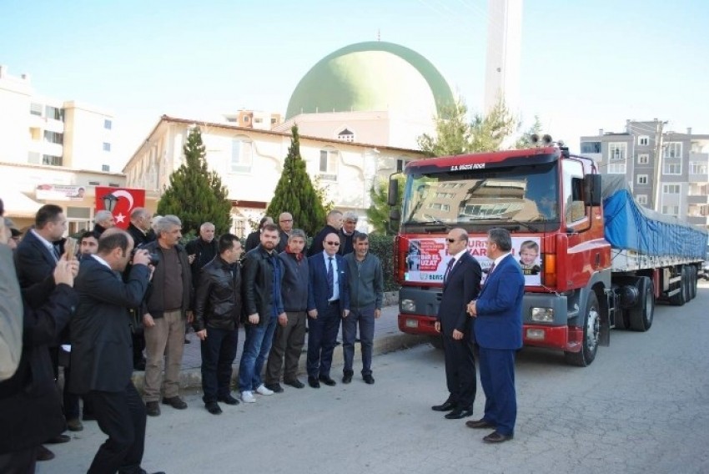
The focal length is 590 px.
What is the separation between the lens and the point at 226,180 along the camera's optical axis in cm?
2794

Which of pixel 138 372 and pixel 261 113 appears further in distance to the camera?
pixel 261 113

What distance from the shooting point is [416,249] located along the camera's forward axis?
26.9 ft

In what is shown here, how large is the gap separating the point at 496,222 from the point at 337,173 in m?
24.2

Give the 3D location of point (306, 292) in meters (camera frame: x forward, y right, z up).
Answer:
(6.89, -0.56, -0.65)

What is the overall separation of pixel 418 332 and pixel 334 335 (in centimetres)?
149

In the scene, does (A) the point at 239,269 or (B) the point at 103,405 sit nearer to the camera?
(B) the point at 103,405

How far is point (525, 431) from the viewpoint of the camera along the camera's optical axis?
5.45 meters

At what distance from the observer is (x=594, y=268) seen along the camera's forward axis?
8227mm

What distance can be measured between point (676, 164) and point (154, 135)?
212 ft

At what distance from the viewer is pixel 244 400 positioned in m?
6.29

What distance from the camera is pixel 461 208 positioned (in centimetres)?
805

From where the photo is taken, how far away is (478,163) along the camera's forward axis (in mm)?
8094

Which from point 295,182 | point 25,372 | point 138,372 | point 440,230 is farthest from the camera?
point 295,182

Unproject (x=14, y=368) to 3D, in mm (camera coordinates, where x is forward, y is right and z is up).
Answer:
(2662, -1535, -593)

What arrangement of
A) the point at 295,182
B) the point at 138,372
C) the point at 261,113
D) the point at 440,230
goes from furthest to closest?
the point at 261,113
the point at 295,182
the point at 440,230
the point at 138,372

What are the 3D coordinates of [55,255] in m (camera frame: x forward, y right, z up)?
(4.57, -2.32, -0.15)

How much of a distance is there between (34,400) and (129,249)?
1.27 metres

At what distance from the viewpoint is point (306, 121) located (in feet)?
134

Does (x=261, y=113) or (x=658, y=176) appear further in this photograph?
(x=261, y=113)

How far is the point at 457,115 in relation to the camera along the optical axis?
30016 millimetres

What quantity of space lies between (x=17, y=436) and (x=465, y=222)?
6.04 metres

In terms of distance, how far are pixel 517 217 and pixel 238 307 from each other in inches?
146
